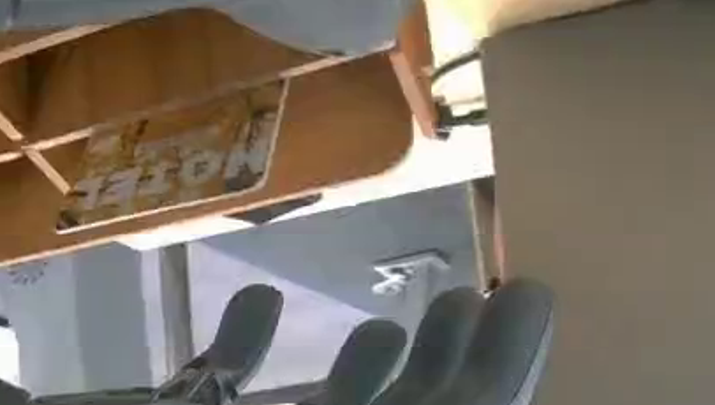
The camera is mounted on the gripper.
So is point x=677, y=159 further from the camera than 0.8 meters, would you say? no
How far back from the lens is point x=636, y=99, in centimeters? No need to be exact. 35 centimeters
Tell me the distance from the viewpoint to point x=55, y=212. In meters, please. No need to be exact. 0.22 meters
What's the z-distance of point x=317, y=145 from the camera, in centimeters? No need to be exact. 20 centimeters
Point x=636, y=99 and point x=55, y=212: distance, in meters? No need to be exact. 0.25 meters
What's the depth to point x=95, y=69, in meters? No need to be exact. 0.20 meters
